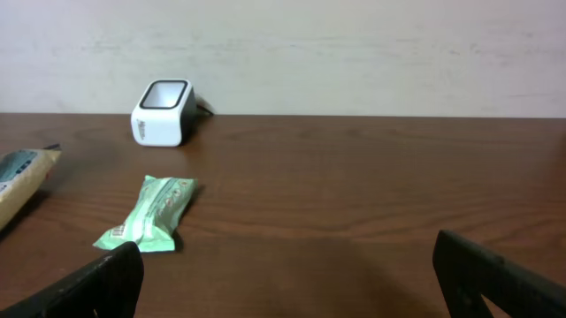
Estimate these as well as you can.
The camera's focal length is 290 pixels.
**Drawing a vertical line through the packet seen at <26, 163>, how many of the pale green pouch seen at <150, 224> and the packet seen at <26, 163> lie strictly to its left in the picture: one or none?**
none

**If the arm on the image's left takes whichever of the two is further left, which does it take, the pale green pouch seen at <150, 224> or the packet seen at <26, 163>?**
the packet

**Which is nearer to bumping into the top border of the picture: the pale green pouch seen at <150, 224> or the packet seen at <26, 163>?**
the packet

